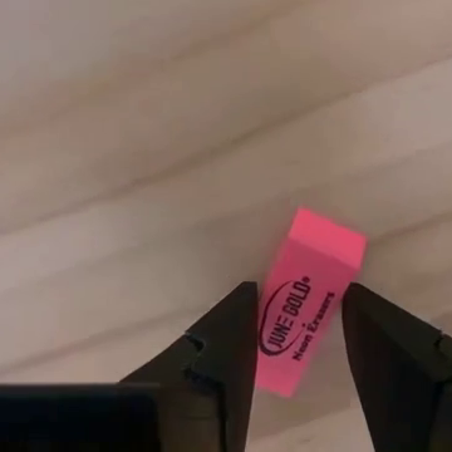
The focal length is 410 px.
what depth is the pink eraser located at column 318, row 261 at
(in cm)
Roughly 10 cm
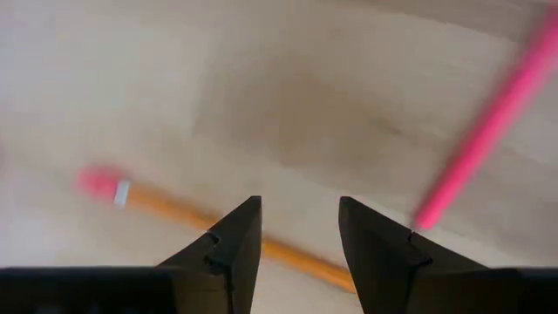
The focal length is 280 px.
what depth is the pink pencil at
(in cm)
Roughly 10 cm
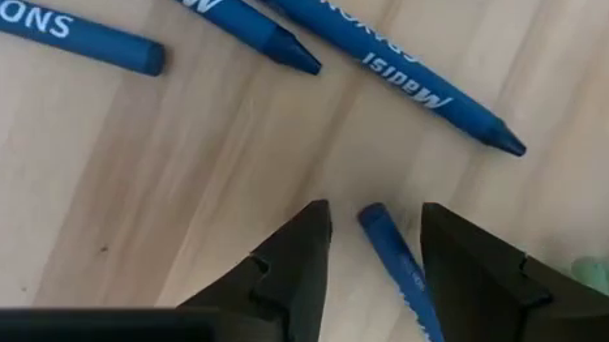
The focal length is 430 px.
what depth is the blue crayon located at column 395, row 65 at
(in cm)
Roughly 10 cm
